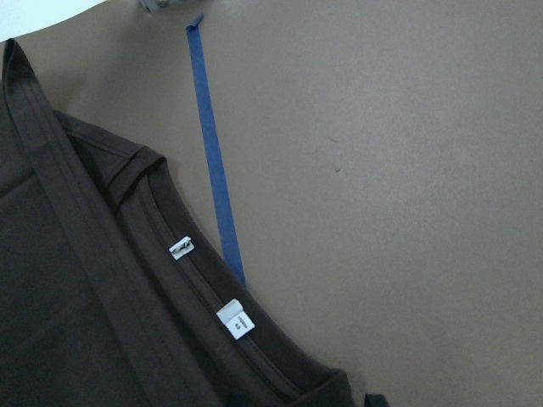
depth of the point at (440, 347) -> 19.4 centimeters.
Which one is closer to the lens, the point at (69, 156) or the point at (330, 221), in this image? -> The point at (330, 221).
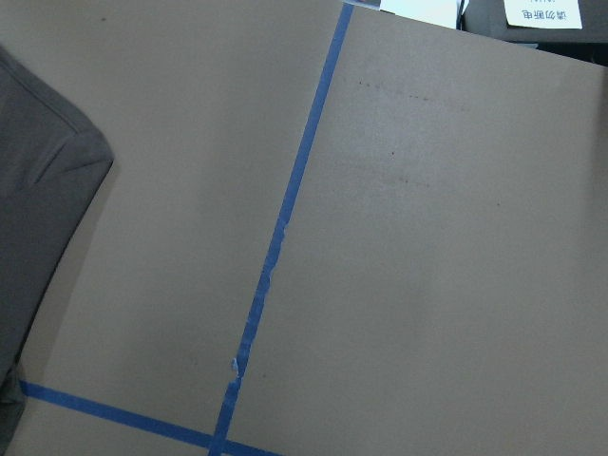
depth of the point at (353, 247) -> 37.1 centimeters.
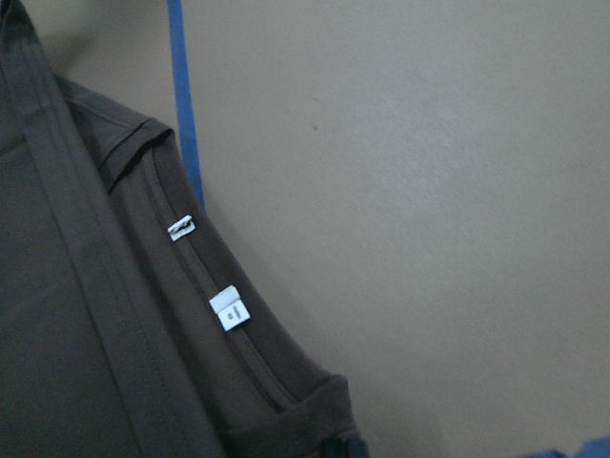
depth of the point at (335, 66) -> 27.5 centimeters.
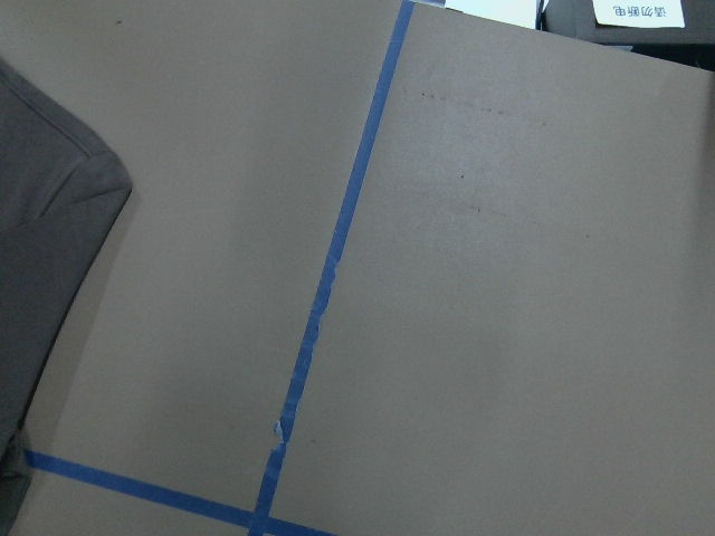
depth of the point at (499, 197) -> 38.4 centimeters.
